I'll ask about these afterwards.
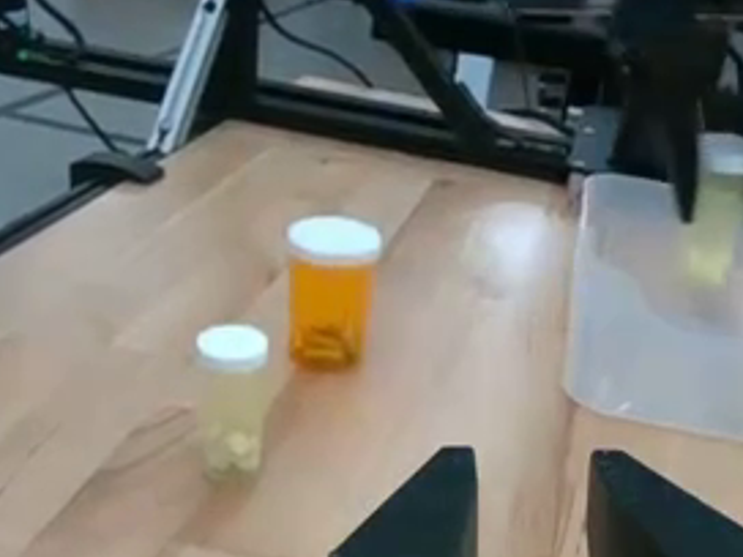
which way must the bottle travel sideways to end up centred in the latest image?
Right.
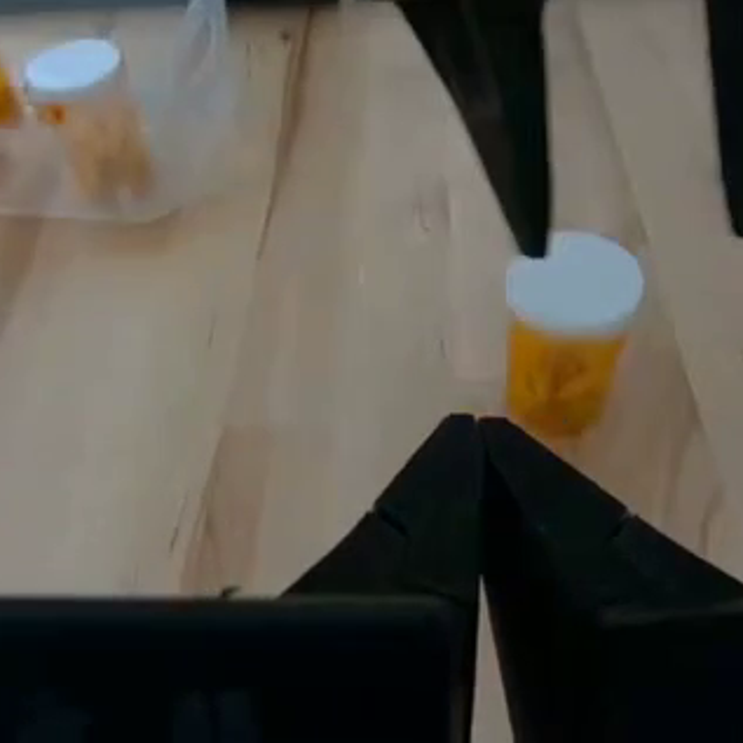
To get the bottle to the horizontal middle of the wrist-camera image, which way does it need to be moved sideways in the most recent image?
Right.
